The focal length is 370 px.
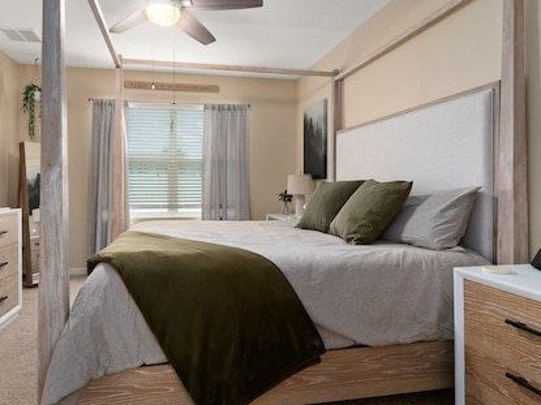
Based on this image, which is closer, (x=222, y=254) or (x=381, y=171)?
(x=222, y=254)

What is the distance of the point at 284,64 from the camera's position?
14.7ft

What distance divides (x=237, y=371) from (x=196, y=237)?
39.5 inches

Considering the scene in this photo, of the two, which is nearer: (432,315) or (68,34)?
(432,315)

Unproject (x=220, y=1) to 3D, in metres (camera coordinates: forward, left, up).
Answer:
(2.30, 0.32, 1.28)

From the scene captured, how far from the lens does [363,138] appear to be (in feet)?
10.9

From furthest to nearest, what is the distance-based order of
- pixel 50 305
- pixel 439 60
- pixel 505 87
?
1. pixel 439 60
2. pixel 505 87
3. pixel 50 305

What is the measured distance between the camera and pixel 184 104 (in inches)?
183

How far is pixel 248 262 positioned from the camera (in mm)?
1648

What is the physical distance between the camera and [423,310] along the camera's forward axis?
1838 millimetres

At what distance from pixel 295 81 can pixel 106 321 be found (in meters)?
4.32

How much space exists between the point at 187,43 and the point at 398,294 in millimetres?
3113

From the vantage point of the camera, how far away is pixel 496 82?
2106mm

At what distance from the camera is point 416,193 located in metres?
2.66

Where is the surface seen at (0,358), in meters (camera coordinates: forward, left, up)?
(2.24, 1.73, -1.00)

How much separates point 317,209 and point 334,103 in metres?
1.40

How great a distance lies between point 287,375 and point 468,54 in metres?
2.09

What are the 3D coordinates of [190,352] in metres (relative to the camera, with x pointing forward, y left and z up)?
(1.45, 0.32, -0.58)

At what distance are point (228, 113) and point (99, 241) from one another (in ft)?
7.47

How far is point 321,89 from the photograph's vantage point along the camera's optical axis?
14.1 feet

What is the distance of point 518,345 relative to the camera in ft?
4.93

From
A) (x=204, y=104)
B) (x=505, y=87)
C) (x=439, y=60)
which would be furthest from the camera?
(x=204, y=104)
